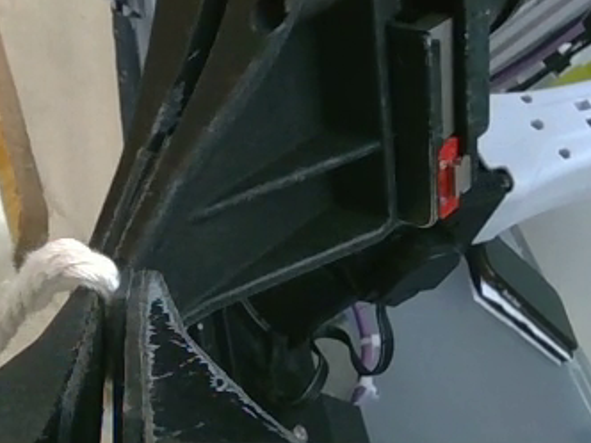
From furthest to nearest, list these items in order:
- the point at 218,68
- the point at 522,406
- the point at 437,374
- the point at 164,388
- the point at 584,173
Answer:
1. the point at 522,406
2. the point at 437,374
3. the point at 584,173
4. the point at 218,68
5. the point at 164,388

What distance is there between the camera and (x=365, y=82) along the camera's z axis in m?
0.173

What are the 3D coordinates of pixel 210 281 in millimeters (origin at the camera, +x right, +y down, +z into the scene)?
(-20, 13, 173)

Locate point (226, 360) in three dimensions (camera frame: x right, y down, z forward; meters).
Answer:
(-0.037, 0.071, 0.402)

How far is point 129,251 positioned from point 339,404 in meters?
0.328

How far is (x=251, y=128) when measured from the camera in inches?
6.56

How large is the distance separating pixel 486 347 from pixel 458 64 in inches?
22.40

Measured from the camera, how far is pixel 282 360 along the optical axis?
1.392 feet

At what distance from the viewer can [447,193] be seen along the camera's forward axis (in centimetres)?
19.0

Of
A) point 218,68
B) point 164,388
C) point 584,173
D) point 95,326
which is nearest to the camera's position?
point 164,388

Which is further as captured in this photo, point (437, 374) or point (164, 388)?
point (437, 374)

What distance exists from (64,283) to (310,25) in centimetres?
7.8

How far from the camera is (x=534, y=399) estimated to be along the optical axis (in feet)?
2.399

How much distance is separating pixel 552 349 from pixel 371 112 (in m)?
0.702

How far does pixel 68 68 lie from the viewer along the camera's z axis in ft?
1.471

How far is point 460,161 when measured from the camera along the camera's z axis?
187 mm

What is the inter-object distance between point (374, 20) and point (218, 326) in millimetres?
273

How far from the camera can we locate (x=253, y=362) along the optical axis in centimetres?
41.4

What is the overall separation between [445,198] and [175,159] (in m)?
0.069

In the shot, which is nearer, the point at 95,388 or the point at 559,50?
the point at 95,388

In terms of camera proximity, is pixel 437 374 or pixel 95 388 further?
pixel 437 374

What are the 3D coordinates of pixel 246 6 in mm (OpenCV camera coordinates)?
(-10, -44, 155)

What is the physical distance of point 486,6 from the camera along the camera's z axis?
17.5 centimetres
